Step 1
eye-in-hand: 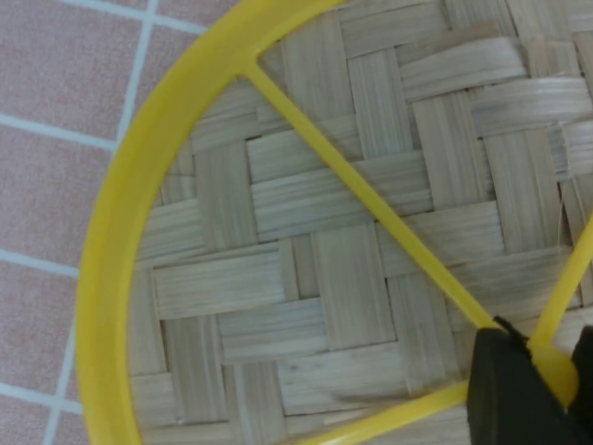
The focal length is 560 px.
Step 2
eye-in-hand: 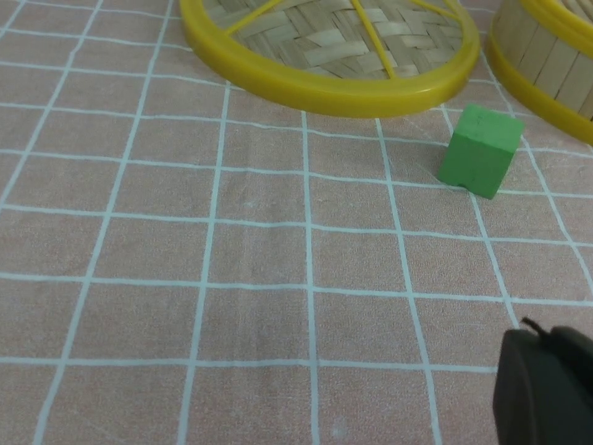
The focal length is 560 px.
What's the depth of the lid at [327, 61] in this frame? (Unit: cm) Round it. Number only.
36

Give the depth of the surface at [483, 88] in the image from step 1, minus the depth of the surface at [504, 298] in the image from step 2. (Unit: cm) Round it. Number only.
-12

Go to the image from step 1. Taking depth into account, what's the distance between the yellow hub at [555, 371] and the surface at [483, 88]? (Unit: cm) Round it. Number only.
7

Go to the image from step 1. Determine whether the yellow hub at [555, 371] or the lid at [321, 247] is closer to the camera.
yellow hub

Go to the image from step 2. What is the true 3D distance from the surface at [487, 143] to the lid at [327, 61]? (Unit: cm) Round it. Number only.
12

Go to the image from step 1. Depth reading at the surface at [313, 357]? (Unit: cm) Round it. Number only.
14

